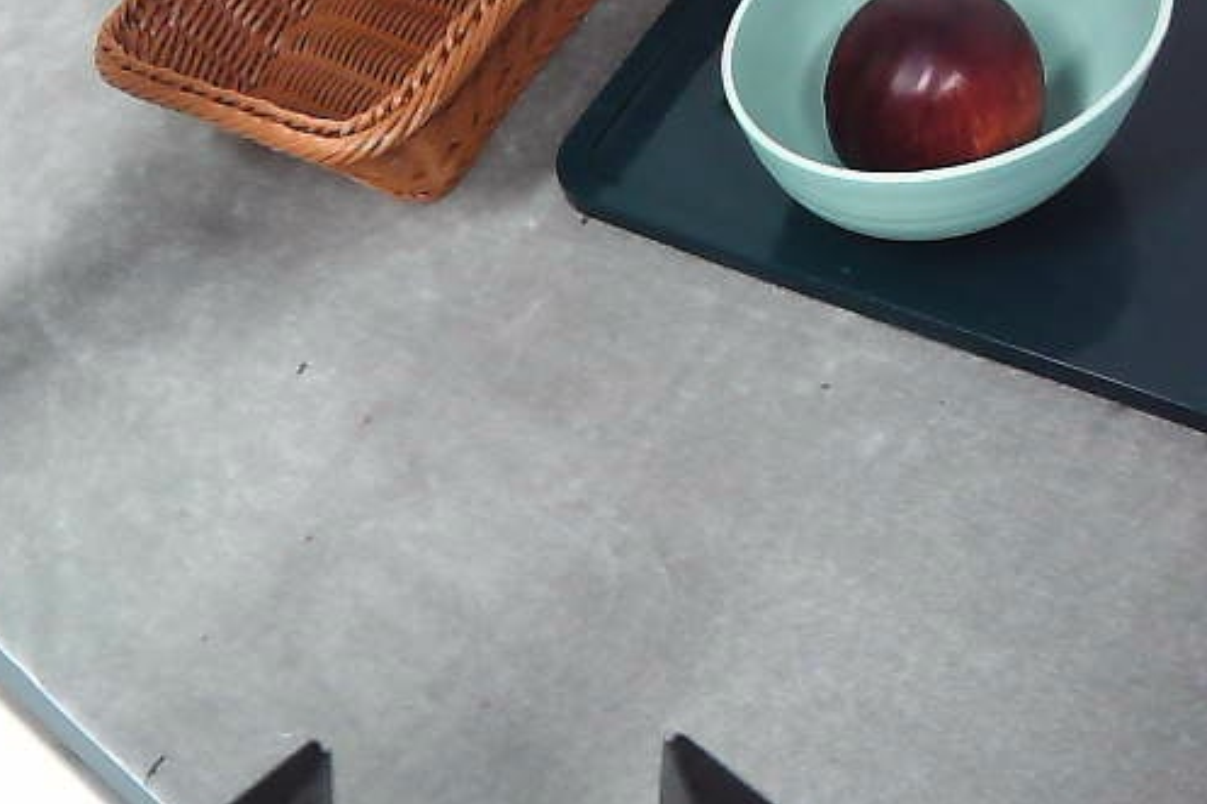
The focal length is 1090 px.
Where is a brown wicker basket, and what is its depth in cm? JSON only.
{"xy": [370, 57], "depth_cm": 48.8}
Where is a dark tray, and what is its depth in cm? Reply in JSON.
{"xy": [1111, 292], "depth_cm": 31.6}
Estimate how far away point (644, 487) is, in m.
0.346
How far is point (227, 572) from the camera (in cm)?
39.4
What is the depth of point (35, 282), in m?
0.516
